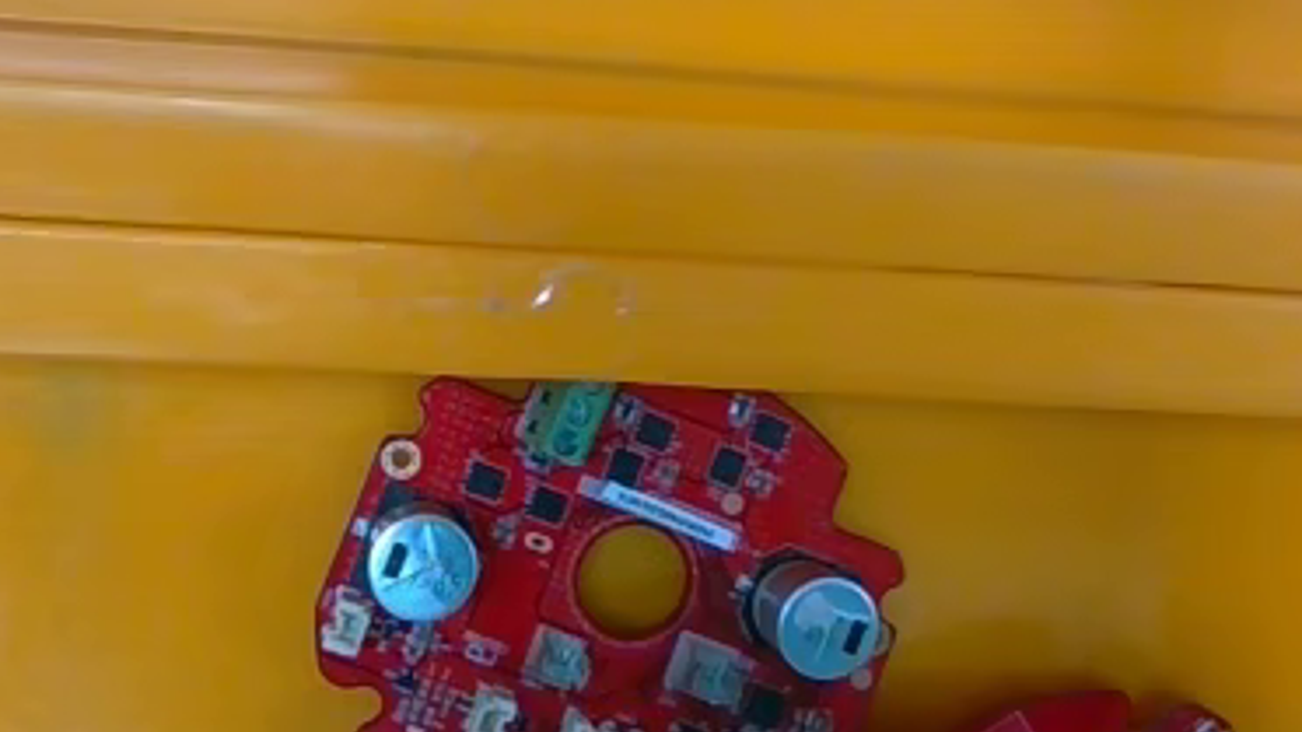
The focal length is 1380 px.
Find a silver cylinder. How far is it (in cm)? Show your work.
Position in the image: (817, 621)
Edge pixels: (770, 570), (864, 664)
Apparent span = √((864 − 770)² + (664 − 570)²) = 133 px
True span ≈ 2.0 cm
Depth = focal length × true span / apparent span = 1380 × 2.0 / 133 = 20.8 cm
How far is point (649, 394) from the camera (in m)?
0.222
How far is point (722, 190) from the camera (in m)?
0.154
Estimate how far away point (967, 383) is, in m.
0.161
